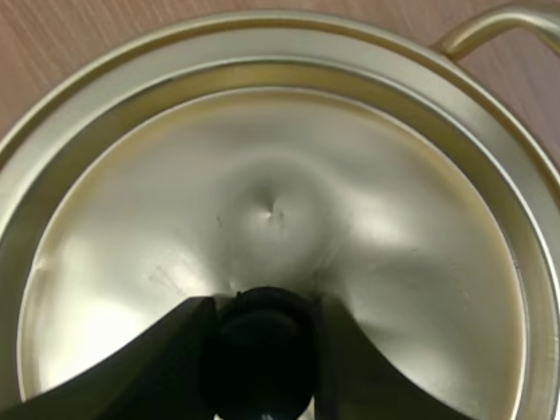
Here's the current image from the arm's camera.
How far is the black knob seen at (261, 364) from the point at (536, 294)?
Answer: 7.2 centimeters
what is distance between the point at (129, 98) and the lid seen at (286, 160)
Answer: 4.3 centimeters
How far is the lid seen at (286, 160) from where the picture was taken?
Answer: 14.0 centimeters
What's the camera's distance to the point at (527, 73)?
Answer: 20.1 centimeters
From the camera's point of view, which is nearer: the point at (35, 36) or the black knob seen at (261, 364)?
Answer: the black knob seen at (261, 364)
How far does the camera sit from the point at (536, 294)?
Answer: 13.1 centimeters
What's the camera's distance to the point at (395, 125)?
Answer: 13.7 centimeters
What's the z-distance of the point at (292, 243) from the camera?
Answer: 14.1 centimeters
